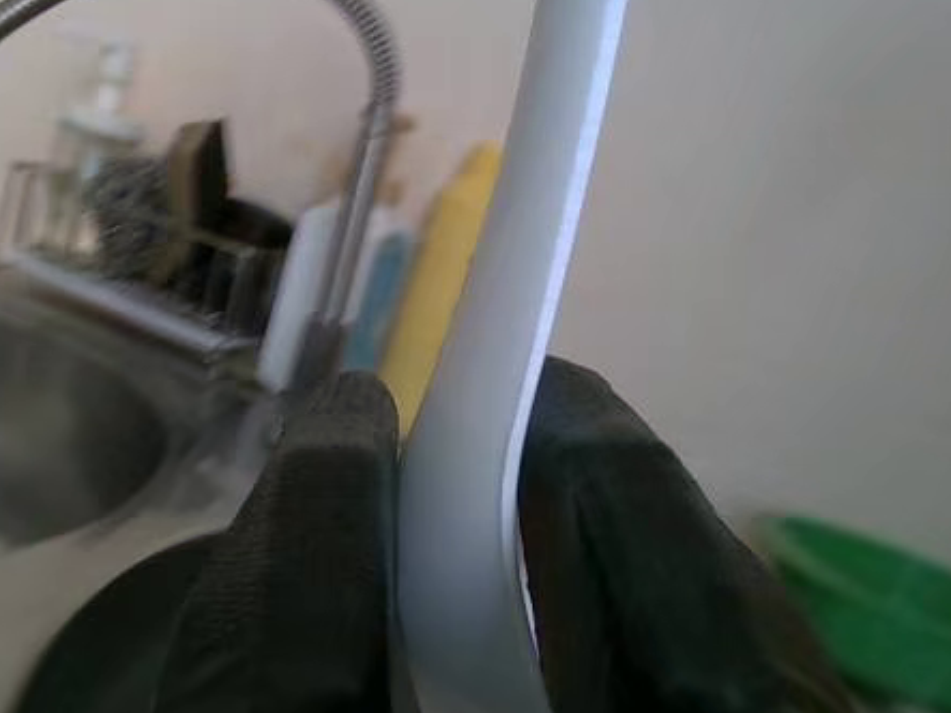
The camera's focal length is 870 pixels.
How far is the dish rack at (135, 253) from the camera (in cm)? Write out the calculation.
Real size: about 6.8 cm
Opposite edges: (114, 314), (151, 210)
Size in the image = sqrt((151 - 114)^2 + (314 - 210)^2) = 110 px
Distance = focal length * real size / size in the image = 870 * 6.8 / 110 = 53.8 cm
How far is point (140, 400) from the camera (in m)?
0.480
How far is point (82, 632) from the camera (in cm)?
27.5
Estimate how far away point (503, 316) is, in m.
0.069
